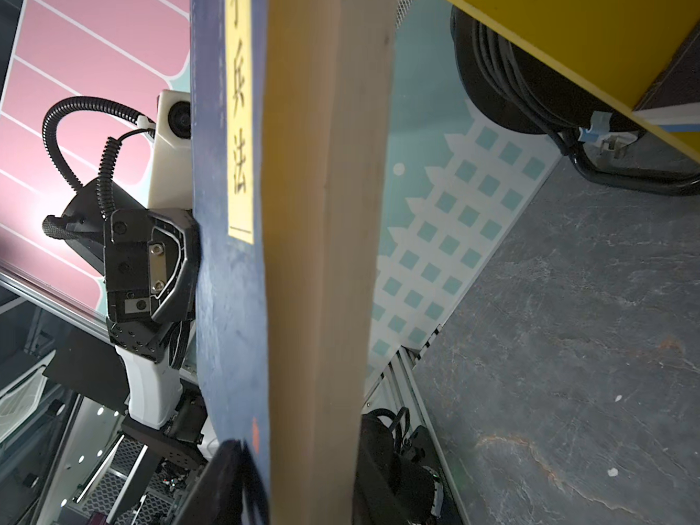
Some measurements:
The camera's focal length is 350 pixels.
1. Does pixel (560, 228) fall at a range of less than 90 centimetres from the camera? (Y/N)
Y.
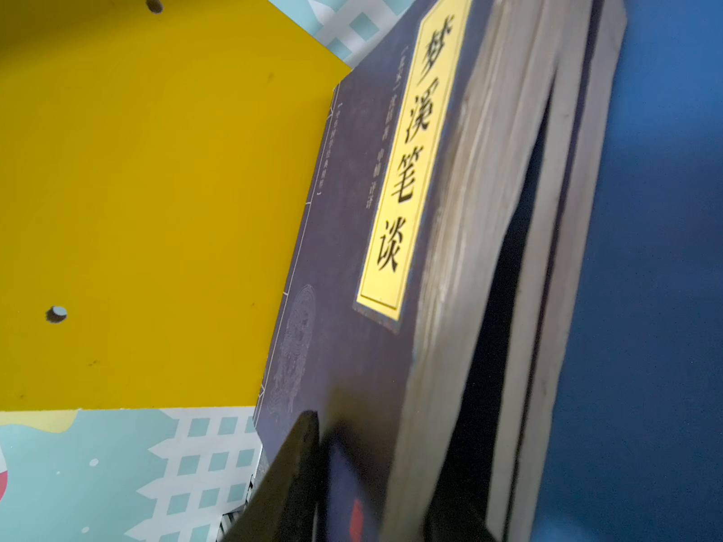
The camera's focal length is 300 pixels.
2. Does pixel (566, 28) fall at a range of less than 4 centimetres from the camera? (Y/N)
N.
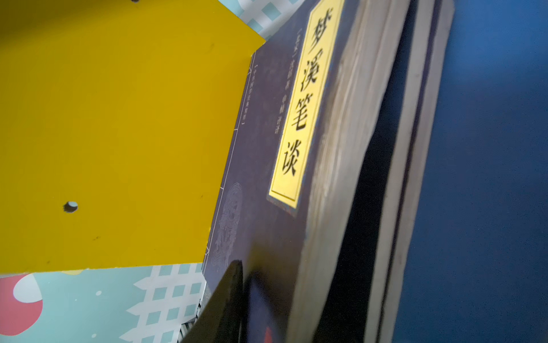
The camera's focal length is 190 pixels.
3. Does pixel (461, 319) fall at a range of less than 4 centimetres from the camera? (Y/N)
N.
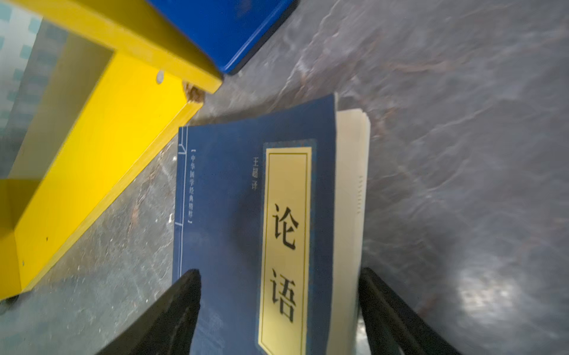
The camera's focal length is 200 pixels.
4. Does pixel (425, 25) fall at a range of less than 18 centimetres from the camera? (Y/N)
Y.
